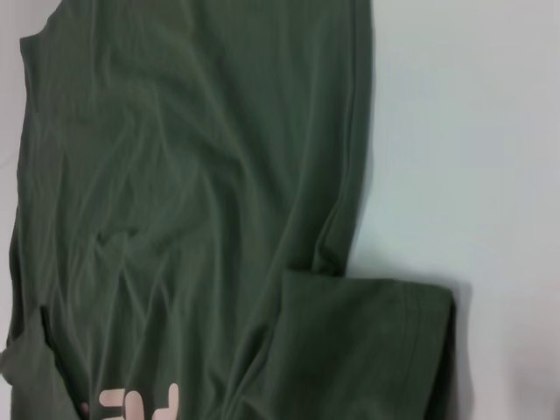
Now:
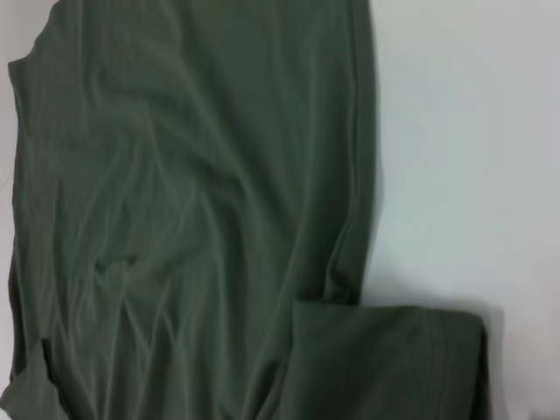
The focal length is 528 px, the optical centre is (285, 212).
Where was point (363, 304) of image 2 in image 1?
[347, 278]
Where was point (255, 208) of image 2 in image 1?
[253, 187]
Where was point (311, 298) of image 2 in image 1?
[301, 270]
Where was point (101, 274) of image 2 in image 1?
[102, 245]
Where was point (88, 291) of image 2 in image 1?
[89, 261]
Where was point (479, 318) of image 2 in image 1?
[450, 291]
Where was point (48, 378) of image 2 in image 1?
[45, 343]
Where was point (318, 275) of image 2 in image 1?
[307, 249]
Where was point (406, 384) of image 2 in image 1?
[381, 349]
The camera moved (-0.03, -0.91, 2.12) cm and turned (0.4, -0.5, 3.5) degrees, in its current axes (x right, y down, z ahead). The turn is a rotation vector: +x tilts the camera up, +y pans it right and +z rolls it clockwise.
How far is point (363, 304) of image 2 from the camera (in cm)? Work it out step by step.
Same point in image 1: (347, 278)
Lens distortion: small
With the camera's turn undone = (347, 278) rotated by (-0.4, 0.5, -3.5) degrees = (356, 278)
Disparity in y = 278 - 304 = -26 px
Pixels from centre = 278 - 212 = 66 px
Depth = (focal length · move down - pixels from centre · move ahead) / disparity = (528 · (-0.91) - 66 · 2.12) / (-26) = (-480.48 - 139.92) / (-26) = -620.4 / (-26) = 23.9 cm
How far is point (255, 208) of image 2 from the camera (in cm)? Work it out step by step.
Same point in image 1: (253, 187)
Lens distortion: small
With the camera's turn undone = (253, 187) rotated by (-0.4, 0.5, -3.5) degrees = (256, 193)
Disparity in y = 193 - 208 = -15 px
Pixels from centre = 193 - 212 = -19 px
Depth = (focal length · move down - pixels from centre · move ahead) / disparity = (528 · (-0.91) - (-19) · 2.12) / (-15) = (-480.48 - (-40.28)) / (-15) = -440.2 / (-15) = 29.3 cm
